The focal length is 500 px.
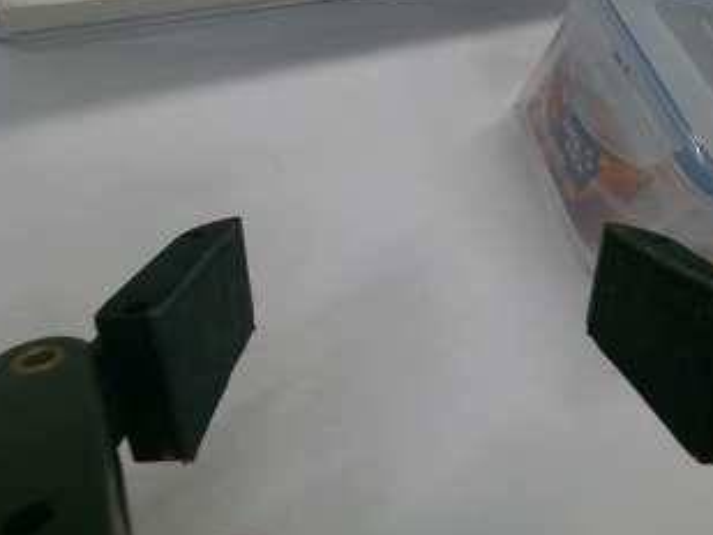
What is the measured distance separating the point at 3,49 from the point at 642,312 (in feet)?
0.737

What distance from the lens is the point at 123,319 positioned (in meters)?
0.074

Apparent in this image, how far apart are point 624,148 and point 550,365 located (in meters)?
0.085

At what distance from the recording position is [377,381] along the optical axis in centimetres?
15.8

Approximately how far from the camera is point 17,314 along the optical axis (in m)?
0.142

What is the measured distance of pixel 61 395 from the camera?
0.222ft

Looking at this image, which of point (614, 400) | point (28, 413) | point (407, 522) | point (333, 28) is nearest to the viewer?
point (28, 413)

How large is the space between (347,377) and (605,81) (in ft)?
0.484

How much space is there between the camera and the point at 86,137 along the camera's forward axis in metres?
0.178

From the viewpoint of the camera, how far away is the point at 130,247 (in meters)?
0.161

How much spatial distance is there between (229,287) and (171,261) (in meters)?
0.014

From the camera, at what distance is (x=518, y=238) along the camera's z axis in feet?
0.680

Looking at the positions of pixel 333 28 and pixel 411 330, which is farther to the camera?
pixel 333 28

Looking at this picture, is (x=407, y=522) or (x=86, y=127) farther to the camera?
(x=86, y=127)

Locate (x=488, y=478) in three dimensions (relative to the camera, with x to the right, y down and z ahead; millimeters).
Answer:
(40, 65, 151)

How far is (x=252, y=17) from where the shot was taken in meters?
0.237

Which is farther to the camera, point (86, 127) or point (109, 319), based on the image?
point (86, 127)

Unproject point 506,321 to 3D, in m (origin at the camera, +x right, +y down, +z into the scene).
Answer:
(0.056, 0.020, 0.184)

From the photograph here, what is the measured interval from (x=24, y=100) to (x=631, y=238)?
196 millimetres

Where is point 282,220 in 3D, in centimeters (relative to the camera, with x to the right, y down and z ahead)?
(-2.6, -1.7, 18.1)

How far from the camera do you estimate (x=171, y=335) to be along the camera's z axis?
78 millimetres

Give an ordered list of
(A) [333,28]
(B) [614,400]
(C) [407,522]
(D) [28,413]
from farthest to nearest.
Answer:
(A) [333,28], (B) [614,400], (C) [407,522], (D) [28,413]

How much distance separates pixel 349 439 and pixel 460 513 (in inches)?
1.52
